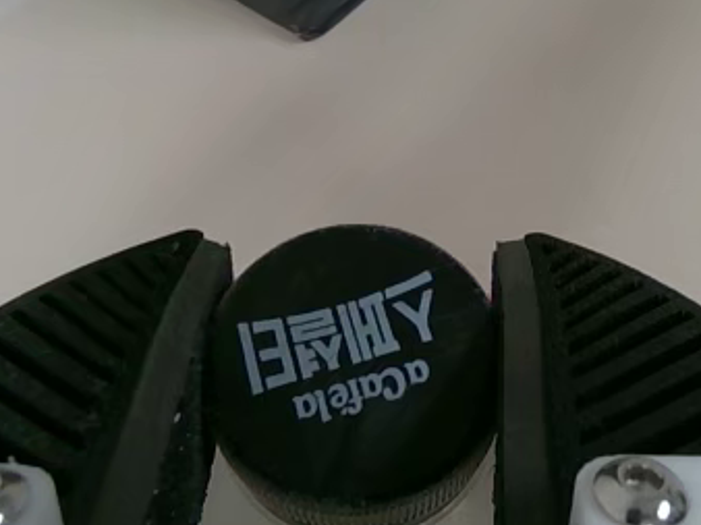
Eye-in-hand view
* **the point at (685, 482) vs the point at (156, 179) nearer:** the point at (685, 482)
